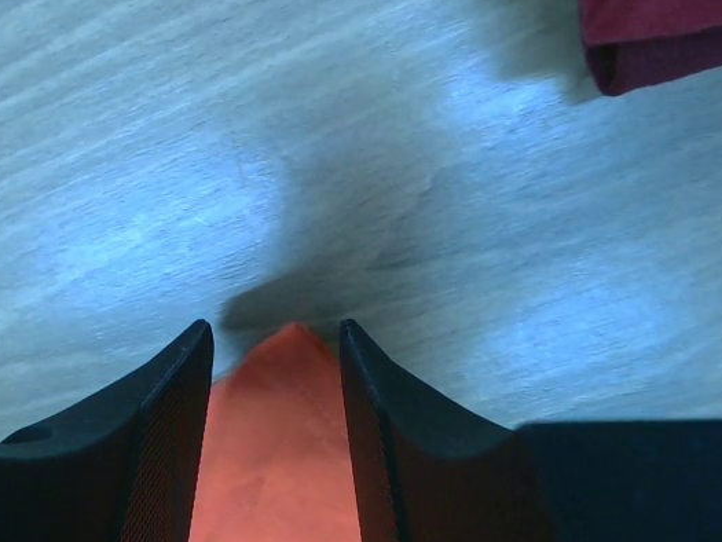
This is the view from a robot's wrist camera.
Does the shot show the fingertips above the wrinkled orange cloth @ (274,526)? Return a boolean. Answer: True
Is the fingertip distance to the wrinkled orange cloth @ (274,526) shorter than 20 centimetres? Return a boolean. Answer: True
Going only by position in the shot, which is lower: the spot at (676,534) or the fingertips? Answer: The spot at (676,534)
